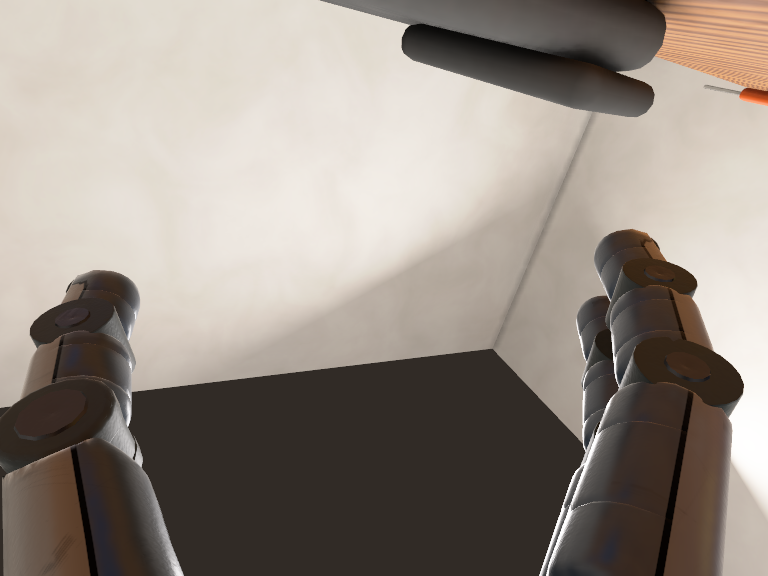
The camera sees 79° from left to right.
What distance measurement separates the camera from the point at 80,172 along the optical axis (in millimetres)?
1480

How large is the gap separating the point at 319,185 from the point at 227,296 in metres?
0.60

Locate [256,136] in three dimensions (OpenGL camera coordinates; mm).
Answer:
(-452, 537, -1650)

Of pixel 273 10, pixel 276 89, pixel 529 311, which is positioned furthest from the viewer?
pixel 529 311

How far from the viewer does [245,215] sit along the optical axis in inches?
70.34

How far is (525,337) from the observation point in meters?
2.68

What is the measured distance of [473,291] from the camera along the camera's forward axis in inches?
101.30

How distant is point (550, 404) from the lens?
2534 mm

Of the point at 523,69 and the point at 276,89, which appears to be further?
the point at 276,89

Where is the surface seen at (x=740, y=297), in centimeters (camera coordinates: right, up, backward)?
(132.1, -3.5, -172.3)

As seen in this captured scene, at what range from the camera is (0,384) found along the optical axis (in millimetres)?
1732

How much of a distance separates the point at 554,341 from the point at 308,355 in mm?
1304

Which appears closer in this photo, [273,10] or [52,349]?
[52,349]

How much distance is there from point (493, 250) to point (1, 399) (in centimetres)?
223.8

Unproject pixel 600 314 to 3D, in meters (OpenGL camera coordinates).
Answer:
(0.054, -0.007, -0.115)

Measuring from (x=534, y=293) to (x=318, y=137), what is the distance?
151.4cm

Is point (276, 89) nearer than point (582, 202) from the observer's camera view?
Yes

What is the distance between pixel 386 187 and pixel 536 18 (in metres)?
1.65

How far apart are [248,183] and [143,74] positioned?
1.531ft

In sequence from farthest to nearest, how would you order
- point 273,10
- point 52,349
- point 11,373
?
point 11,373 > point 273,10 > point 52,349

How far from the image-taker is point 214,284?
188.5 cm

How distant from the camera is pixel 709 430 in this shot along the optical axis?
0.198 ft

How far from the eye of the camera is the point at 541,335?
257.5 cm
